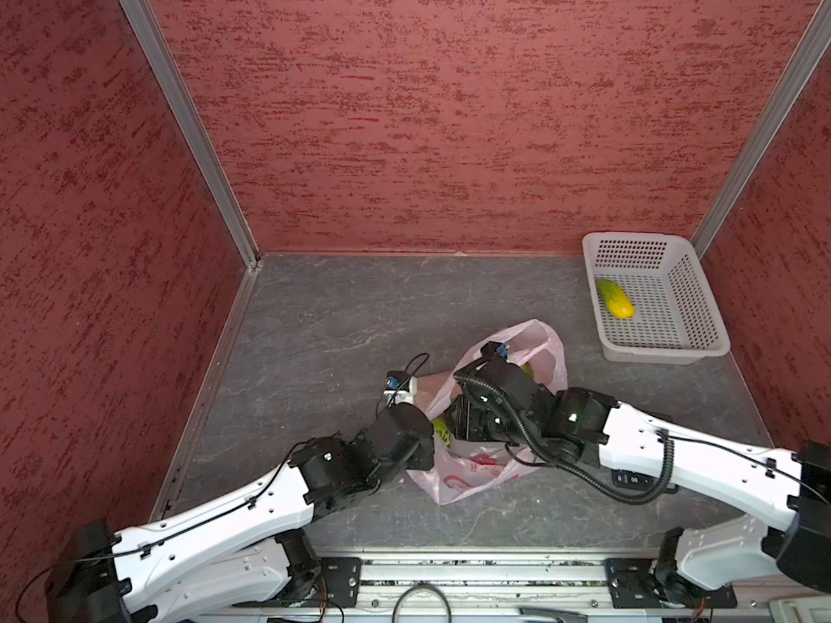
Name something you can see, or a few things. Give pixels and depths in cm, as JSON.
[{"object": "grey plastic holder", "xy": [795, 617], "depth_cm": 69.7}, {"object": "black cable loop", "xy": [408, 589], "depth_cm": 73.6}, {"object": "aluminium front rail", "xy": [443, 599], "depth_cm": 73.1}]
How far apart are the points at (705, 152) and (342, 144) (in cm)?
81.6
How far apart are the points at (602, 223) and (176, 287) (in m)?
1.00
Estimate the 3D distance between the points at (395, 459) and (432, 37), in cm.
72.6
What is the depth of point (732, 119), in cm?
98.4
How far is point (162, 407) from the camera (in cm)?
89.8
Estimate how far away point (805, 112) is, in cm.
89.7
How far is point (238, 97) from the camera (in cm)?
93.6
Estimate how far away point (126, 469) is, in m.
0.80
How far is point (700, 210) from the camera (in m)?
1.18
